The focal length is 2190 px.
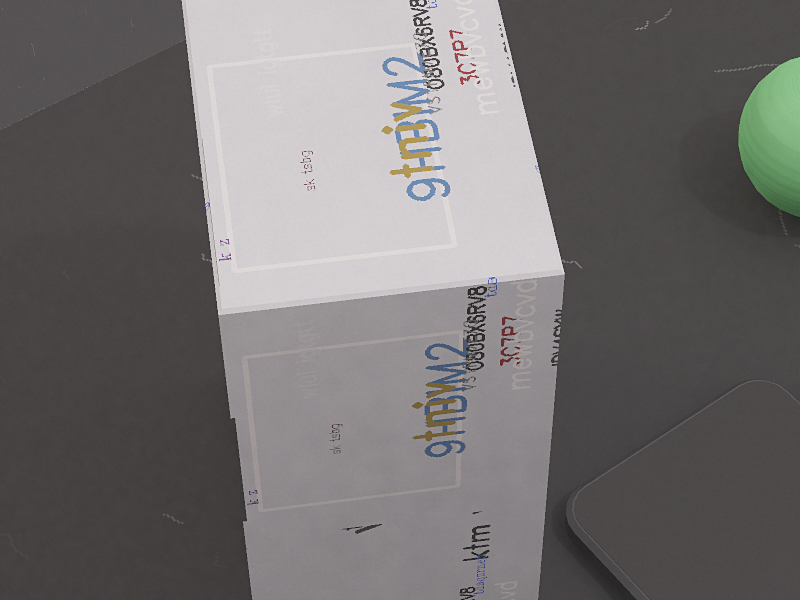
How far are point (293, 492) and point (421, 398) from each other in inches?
1.58

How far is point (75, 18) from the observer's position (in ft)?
5.206

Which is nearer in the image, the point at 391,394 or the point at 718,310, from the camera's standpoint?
the point at 391,394

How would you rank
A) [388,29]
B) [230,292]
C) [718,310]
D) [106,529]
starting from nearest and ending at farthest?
1. [230,292]
2. [388,29]
3. [106,529]
4. [718,310]

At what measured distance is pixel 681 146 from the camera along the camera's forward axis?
64.0 cm

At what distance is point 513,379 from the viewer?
1.472 feet

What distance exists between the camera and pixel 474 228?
430 millimetres

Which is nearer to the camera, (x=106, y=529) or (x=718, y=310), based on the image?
(x=106, y=529)

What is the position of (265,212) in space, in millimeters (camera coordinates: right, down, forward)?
(-27, -17, 433)

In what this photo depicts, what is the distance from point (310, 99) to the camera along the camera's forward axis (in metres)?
0.452

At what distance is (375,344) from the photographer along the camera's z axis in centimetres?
43.3

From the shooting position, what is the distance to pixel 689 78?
25.85 inches

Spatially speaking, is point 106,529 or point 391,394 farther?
point 106,529

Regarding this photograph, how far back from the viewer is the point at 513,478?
0.478 metres

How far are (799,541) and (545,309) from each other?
0.147m

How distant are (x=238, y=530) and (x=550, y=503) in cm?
8.0

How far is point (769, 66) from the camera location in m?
0.659

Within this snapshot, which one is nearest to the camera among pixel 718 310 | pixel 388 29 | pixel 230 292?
pixel 230 292

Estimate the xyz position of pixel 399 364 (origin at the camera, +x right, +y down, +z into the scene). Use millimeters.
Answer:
(0, 13, 439)

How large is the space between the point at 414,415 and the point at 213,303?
0.163 m

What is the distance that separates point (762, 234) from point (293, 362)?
0.225m

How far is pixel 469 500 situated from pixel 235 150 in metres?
0.097

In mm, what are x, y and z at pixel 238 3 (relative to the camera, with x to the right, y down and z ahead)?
(-35, -64, 469)
